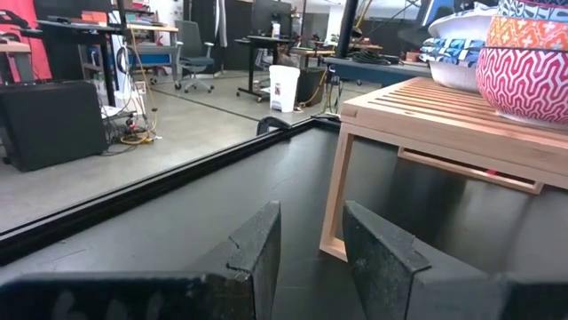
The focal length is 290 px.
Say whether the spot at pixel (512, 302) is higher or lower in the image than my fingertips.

lower

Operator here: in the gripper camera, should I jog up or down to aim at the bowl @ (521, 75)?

up

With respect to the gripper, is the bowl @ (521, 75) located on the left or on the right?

right

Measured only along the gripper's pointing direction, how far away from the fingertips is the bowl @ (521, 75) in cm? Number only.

13.3

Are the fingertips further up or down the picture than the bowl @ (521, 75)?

down

